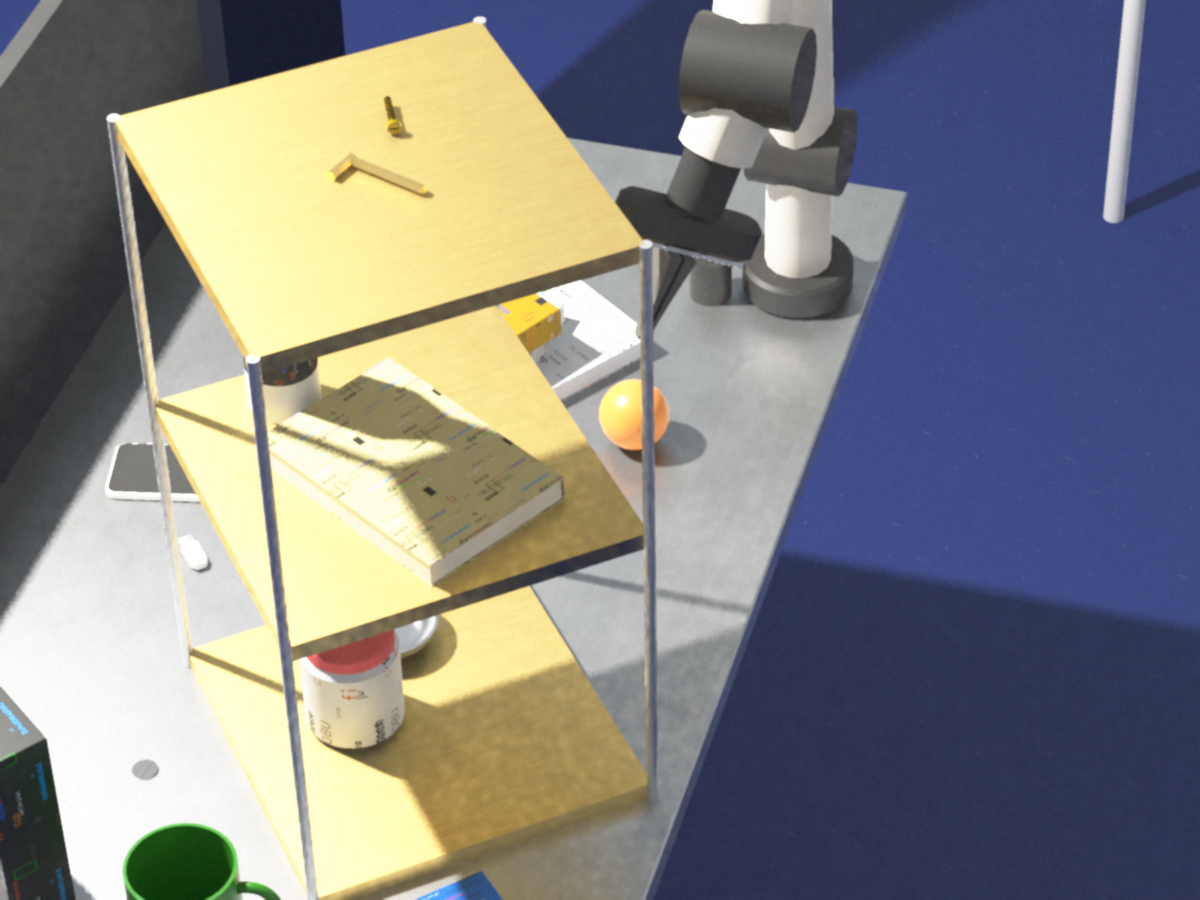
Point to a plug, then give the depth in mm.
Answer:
(193, 552), 3140 mm

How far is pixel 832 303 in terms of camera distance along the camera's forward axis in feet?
11.105

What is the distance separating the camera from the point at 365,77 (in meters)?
2.691

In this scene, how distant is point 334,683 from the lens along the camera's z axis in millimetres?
2888

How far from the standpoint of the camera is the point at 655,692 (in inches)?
111.50

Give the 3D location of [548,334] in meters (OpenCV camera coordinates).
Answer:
(-0.049, -0.109, 3.290)

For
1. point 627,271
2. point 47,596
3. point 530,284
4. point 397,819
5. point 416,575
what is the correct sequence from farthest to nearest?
point 627,271, point 47,596, point 397,819, point 416,575, point 530,284

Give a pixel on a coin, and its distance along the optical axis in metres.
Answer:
(144, 769), 2.951 metres

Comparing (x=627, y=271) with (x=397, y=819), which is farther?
(x=627, y=271)

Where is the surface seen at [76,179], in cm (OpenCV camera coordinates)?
(-51.6, -26.6, 342.2)

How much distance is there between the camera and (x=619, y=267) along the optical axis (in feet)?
8.307

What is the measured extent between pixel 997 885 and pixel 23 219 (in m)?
1.385

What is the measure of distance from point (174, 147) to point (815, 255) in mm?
910

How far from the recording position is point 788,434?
128.37 inches

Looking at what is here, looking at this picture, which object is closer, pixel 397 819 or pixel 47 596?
pixel 397 819

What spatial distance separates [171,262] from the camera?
347.3 cm

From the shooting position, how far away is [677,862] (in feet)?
13.070

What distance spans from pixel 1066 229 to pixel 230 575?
2023 millimetres

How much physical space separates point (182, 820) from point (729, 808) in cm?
124.5
